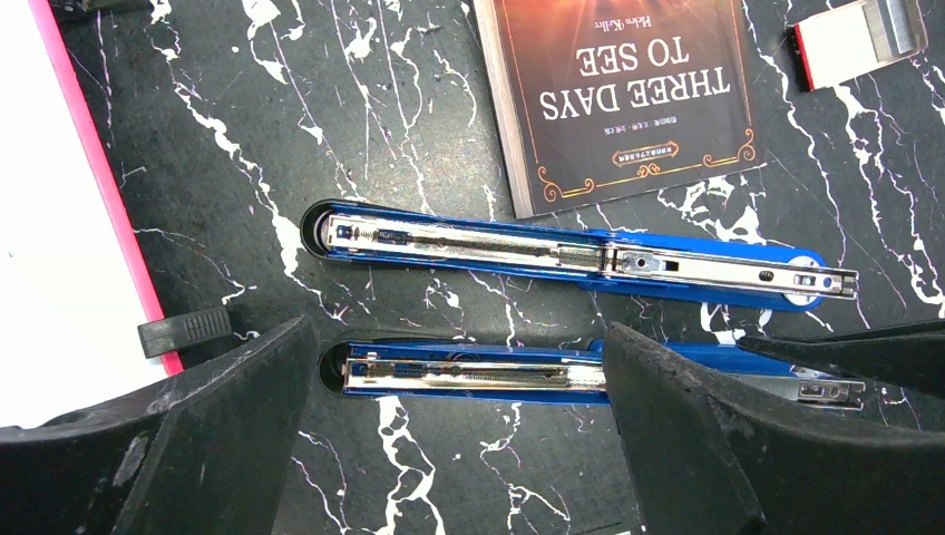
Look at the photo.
Input: Is the robot's tool lined up with the brown-covered book at 621,99, allowing 5 centimetres of error?
Output: No
Input: Along the gripper's forward direction, how far do the fingertips have left to the brown-covered book at 621,99, in centimeters?
Output: 14.0 centimetres
